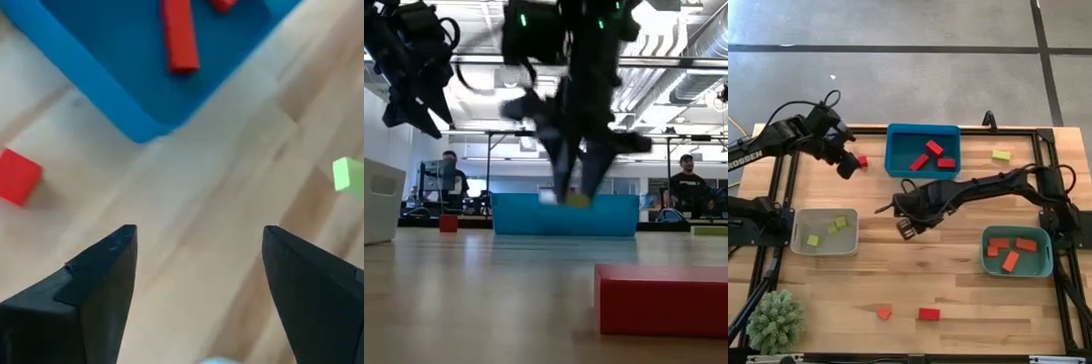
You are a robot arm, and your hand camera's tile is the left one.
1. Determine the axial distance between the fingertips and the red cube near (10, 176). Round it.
About 11 cm along the axis.
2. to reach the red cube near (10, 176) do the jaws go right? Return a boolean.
false
